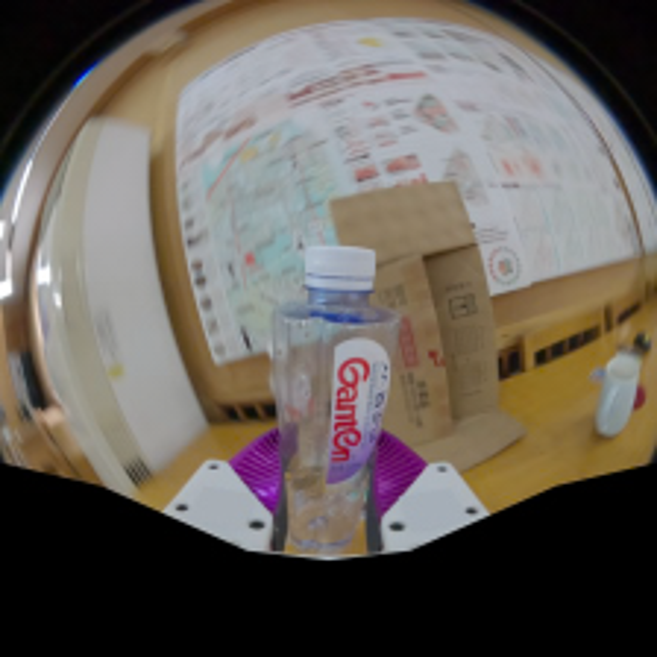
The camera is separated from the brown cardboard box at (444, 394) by 353 mm.
